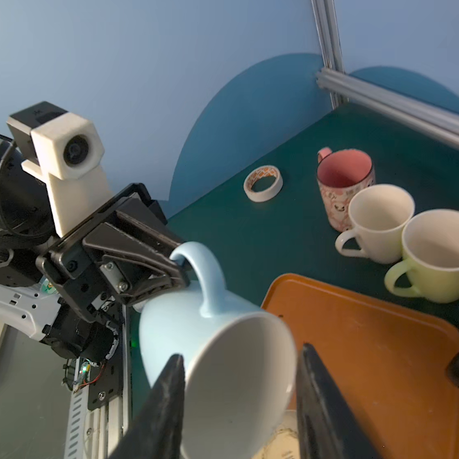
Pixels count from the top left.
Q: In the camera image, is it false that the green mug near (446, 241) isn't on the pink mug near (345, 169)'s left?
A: no
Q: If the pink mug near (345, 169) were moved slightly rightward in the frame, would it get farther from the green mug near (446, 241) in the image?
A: no
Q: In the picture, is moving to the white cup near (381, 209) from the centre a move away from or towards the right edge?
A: towards
